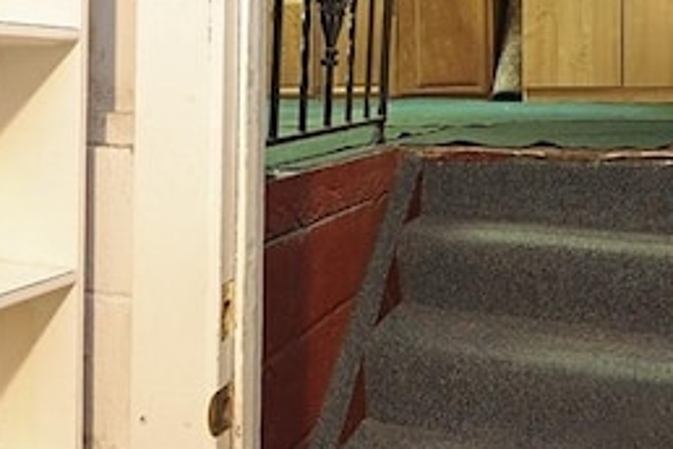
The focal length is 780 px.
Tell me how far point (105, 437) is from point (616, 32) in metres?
3.87

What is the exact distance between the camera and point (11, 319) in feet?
3.52

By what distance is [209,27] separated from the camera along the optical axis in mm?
887

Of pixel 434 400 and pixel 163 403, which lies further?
pixel 434 400

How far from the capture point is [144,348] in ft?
3.14

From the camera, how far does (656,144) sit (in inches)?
82.2

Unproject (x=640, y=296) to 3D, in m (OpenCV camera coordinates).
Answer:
(0.66, 0.15, 1.72)

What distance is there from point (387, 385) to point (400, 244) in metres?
0.36

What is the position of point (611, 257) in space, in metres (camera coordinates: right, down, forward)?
(0.60, 0.07, 1.73)

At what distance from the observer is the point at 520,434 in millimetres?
1585

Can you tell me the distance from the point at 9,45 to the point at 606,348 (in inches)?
50.3

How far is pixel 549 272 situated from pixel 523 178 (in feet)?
1.07

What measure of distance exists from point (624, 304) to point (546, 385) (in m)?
0.31

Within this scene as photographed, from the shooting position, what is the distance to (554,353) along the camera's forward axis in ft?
5.29

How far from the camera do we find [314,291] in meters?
1.49

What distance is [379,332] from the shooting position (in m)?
1.71

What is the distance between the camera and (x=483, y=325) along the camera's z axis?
1767 mm

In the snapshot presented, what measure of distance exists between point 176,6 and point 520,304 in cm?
118

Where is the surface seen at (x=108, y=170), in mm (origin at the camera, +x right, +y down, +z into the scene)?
(-305, -75, 1046)

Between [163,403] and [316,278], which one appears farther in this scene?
[316,278]
